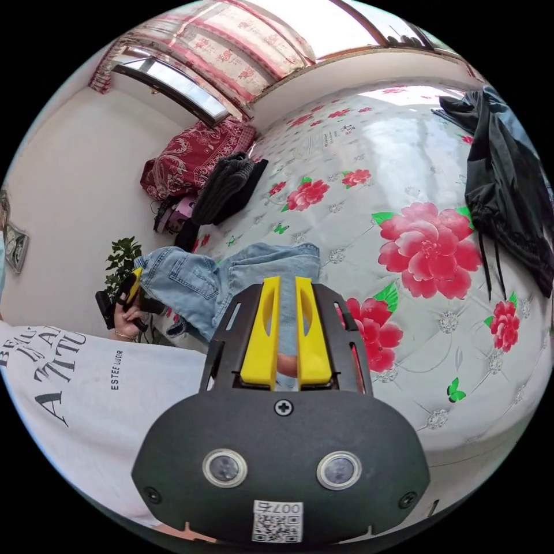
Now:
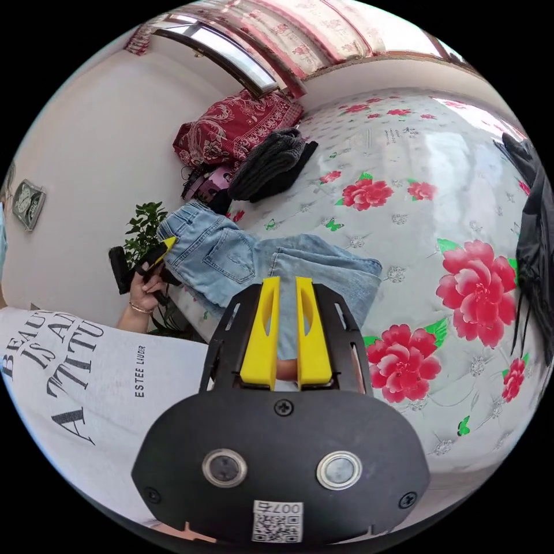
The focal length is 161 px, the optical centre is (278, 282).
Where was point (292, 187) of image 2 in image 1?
[248, 204]
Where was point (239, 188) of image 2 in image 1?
[201, 214]
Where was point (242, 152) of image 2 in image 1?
[202, 181]
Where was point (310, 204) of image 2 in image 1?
[262, 216]
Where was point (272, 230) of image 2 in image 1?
[233, 245]
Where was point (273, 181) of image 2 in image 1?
[229, 202]
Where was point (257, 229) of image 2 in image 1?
[221, 248]
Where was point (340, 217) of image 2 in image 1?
[285, 220]
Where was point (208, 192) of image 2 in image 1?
[177, 222]
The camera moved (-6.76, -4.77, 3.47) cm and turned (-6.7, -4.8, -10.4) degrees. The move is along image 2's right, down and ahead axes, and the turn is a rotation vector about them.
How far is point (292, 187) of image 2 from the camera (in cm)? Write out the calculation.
Match in image 1: (248, 204)
Lens distortion: too large to triangulate
Estimated depth ≈ 58.1 cm
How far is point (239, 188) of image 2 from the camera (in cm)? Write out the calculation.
Match in image 1: (201, 214)
Lens distortion: too large to triangulate
Estimated depth ≈ 59.4 cm
